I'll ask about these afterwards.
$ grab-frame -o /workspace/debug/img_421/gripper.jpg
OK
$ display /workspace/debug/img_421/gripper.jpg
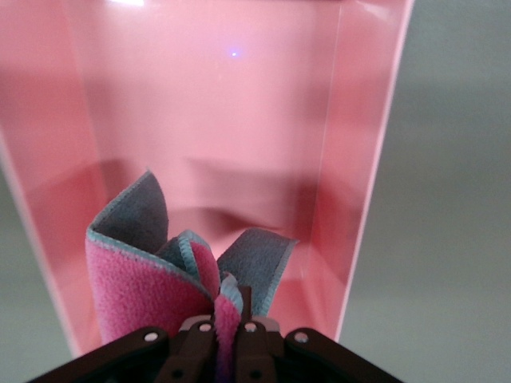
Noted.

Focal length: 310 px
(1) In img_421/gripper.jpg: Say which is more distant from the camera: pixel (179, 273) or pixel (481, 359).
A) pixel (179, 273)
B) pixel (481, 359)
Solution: B
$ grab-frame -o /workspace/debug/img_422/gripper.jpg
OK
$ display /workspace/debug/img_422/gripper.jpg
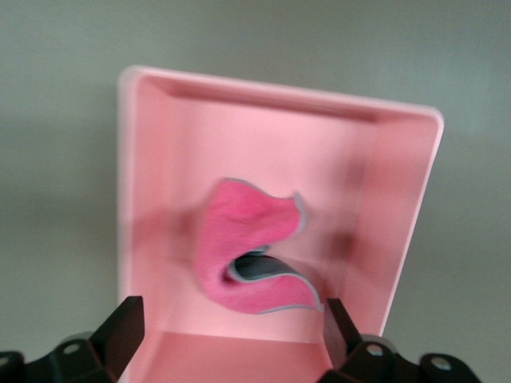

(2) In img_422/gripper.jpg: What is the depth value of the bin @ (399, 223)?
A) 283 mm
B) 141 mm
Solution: A
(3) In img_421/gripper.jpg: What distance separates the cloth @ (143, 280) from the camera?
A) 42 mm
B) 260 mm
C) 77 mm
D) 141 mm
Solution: D
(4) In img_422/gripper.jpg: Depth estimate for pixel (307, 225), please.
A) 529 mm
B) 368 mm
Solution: B
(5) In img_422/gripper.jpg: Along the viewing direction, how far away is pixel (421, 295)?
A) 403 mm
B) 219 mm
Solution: A
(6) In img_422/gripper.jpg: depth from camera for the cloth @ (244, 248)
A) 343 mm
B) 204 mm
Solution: A
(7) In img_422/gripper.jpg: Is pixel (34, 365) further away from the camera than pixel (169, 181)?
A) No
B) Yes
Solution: A
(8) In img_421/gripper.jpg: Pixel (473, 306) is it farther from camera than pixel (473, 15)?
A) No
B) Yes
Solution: B
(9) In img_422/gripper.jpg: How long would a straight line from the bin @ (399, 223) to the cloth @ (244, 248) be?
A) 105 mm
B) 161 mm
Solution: B
